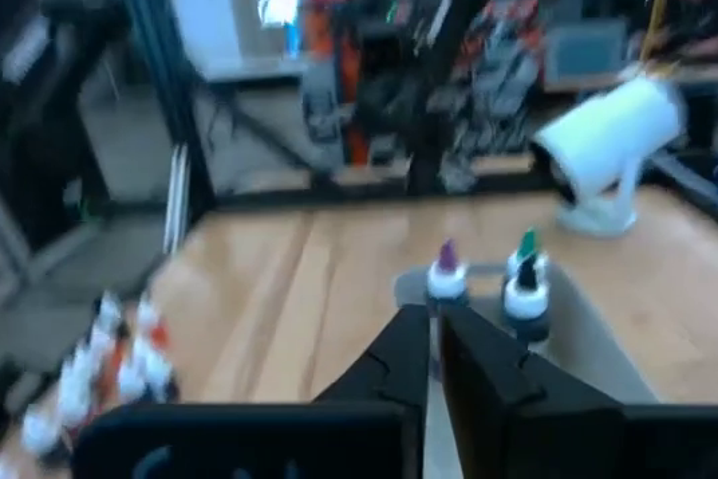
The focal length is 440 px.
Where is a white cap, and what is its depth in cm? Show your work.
Location: (42, 431)
Edge pixels: (23, 423), (53, 445)
Size in pixels = sqrt((53 - 23)^2 + (445 - 423)^2) = 37 px
Real size: about 2.4 cm
Distance = focal length * real size / size in pixels = 440 * 2.4 / 37 = 28.5 cm
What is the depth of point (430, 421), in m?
0.321
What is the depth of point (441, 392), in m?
0.345
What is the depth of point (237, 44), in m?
4.220
